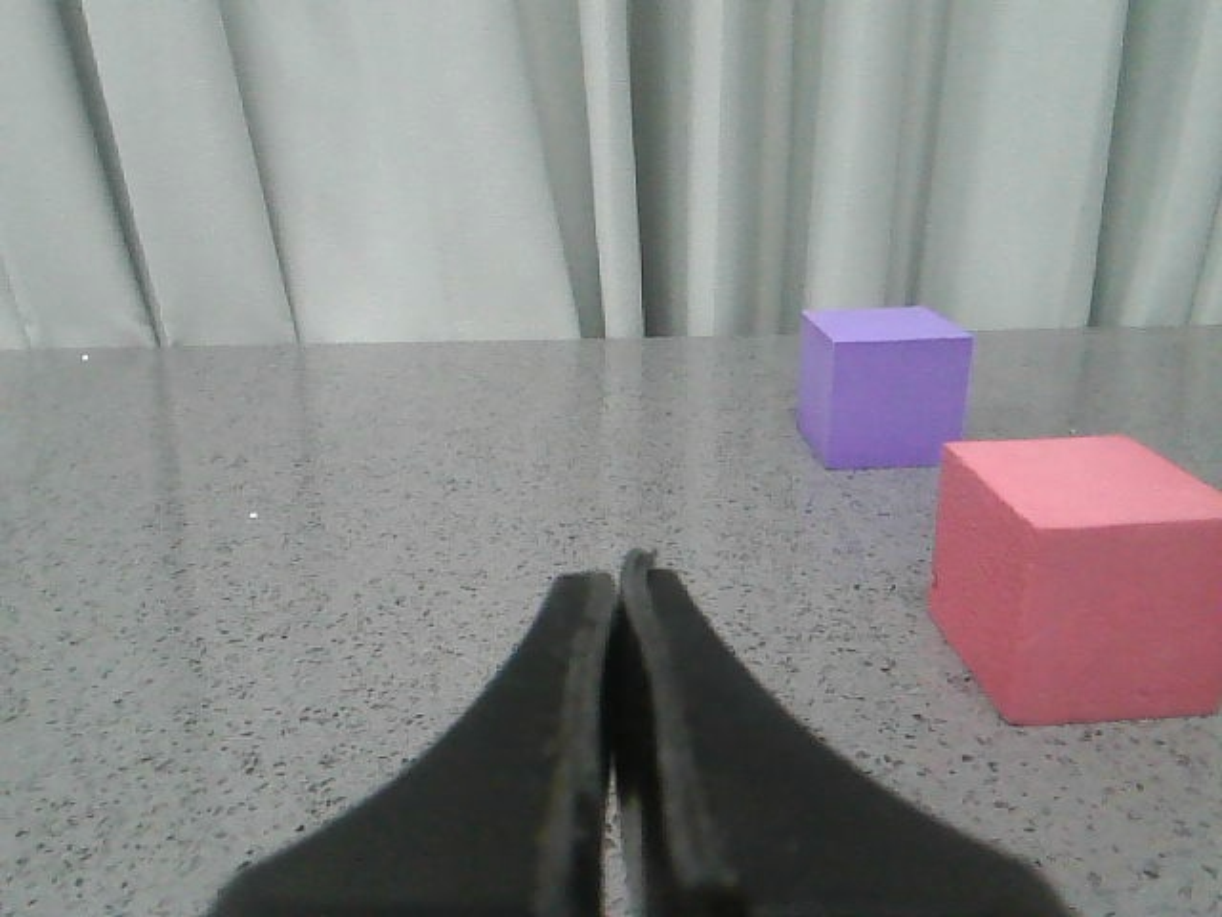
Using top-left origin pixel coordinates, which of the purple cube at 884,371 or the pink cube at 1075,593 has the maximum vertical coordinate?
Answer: the pink cube
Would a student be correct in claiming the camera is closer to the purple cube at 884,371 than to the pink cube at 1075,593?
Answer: no
